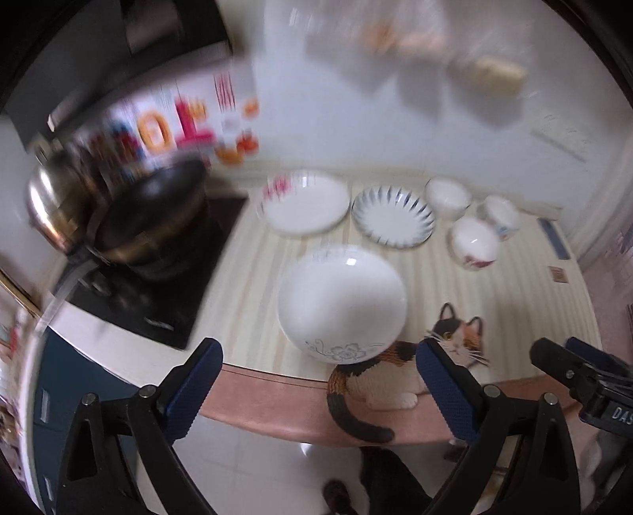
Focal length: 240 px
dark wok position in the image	<153, 214>
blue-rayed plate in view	1
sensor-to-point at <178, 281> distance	451 millimetres
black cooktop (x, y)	<167, 302>
